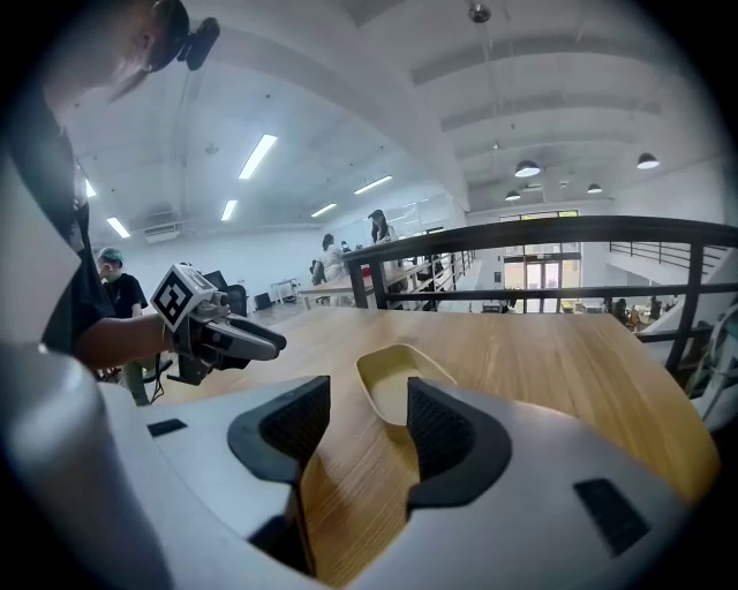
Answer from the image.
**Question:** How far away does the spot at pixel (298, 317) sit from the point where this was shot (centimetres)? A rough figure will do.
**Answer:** 83 centimetres.

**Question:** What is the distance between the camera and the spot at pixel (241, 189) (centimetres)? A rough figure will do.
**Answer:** 364 centimetres.

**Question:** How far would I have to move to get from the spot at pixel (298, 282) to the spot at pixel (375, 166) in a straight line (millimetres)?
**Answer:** 4602 millimetres.

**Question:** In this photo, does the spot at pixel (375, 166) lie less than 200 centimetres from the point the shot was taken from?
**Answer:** No.

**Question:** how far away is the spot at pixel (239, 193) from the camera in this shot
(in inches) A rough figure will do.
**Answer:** 147 inches.

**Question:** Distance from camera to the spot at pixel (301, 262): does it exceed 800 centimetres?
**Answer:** No.

